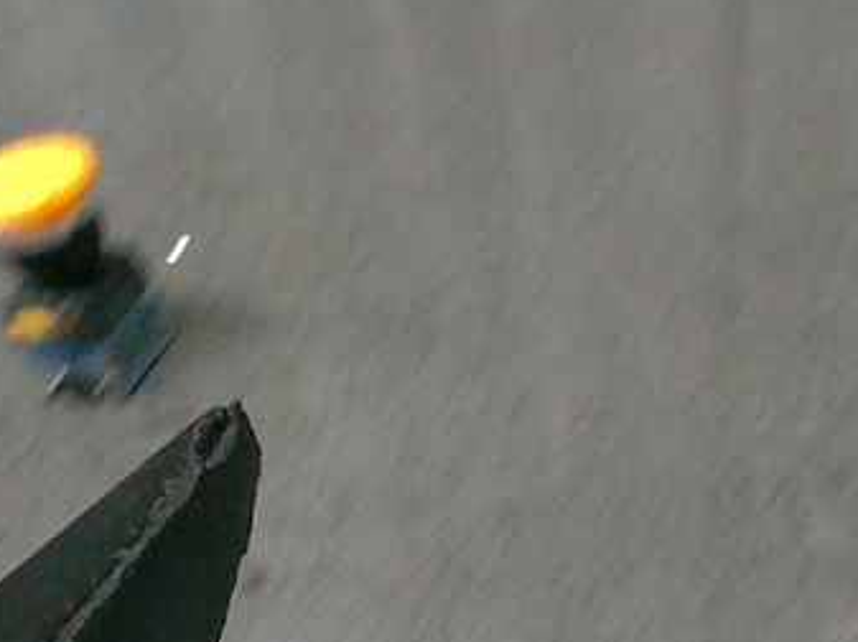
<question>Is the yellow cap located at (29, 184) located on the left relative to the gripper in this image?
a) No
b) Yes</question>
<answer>b) Yes</answer>
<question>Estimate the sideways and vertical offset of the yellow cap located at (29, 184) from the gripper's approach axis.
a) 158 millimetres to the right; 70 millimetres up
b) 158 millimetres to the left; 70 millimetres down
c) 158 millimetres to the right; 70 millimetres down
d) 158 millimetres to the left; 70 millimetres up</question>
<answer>b) 158 millimetres to the left; 70 millimetres down</answer>
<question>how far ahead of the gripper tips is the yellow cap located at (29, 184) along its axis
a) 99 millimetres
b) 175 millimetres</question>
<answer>b) 175 millimetres</answer>
